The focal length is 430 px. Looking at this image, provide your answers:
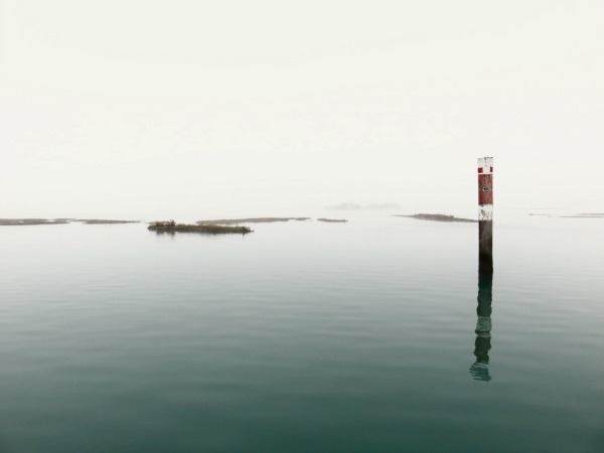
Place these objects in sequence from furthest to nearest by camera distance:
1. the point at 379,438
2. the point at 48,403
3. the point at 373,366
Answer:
the point at 373,366, the point at 48,403, the point at 379,438

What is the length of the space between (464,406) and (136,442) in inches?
247

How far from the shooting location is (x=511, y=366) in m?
10.9

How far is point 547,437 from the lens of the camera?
754 centimetres

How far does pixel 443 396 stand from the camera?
29.9 ft

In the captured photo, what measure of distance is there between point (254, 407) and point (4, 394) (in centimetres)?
563

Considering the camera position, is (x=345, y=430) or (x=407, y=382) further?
(x=407, y=382)

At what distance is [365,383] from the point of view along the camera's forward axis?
9844 mm

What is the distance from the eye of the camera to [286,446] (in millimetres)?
7328

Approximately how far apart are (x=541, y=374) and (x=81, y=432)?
1009 cm

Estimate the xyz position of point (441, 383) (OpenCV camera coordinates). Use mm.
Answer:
(3185, 3576, 9812)

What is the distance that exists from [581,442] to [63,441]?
8.99 m

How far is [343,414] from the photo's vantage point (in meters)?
8.33

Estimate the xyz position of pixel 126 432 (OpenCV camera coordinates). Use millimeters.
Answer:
(-3185, 3733, 7789)

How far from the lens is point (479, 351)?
1212 cm

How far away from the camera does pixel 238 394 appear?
9.25m

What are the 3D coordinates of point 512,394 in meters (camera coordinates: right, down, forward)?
(4.54, 3.61, 9.24)

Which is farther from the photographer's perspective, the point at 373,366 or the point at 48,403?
the point at 373,366

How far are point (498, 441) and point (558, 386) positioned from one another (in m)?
3.26

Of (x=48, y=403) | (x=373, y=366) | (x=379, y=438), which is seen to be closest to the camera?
(x=379, y=438)

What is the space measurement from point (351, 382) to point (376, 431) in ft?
7.14

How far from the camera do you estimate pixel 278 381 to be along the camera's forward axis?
10.0 meters
